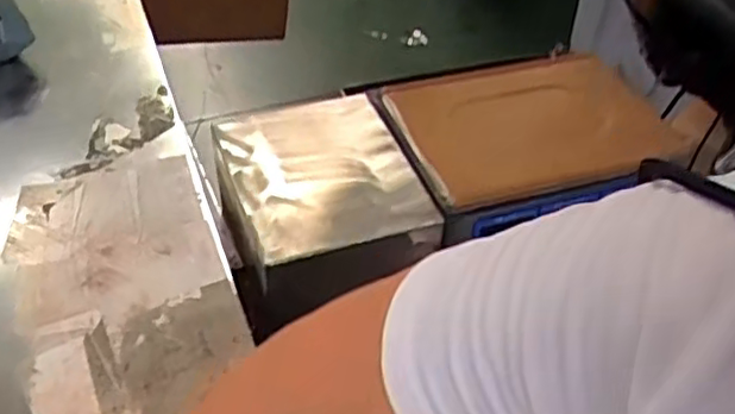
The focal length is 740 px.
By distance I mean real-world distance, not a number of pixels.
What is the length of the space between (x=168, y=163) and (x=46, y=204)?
0.484 ft

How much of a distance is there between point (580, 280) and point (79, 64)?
103.8 cm

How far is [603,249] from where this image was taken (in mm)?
254

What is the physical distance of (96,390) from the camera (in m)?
0.691

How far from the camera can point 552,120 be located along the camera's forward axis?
1013 mm

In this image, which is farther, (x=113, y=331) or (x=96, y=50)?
(x=96, y=50)

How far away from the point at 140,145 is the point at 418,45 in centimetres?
204.7

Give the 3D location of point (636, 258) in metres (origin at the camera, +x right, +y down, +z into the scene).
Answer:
(0.088, 0.017, 0.241)

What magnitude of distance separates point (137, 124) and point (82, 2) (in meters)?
0.280

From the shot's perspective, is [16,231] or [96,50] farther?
[96,50]

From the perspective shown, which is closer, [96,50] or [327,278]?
[327,278]

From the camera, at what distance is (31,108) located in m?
1.032

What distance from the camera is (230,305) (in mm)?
779

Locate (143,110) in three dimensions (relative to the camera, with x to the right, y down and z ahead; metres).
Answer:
(-0.297, -0.128, 0.981)

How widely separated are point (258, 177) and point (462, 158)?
310 mm

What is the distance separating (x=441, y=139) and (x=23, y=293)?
1.727 feet

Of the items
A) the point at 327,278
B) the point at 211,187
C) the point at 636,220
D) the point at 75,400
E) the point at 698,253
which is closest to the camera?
the point at 698,253

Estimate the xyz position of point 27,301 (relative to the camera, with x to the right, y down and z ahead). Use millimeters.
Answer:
(-342, 95, 747)

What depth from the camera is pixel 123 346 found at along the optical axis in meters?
0.726

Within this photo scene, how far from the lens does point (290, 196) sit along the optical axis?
2.701ft

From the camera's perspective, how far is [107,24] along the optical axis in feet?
3.513

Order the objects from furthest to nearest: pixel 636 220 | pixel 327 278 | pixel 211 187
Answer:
pixel 211 187, pixel 327 278, pixel 636 220

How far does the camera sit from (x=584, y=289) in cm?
25.0
